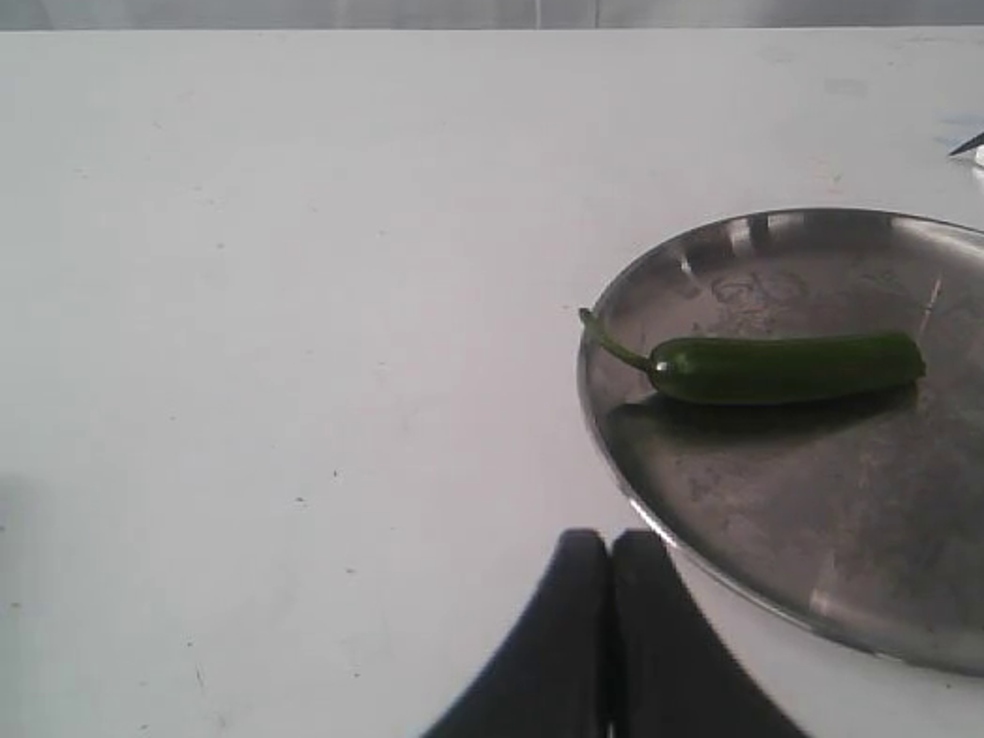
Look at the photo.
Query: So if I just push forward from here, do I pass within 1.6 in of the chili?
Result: no
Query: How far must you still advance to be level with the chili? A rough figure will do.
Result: That'd be 9 in.
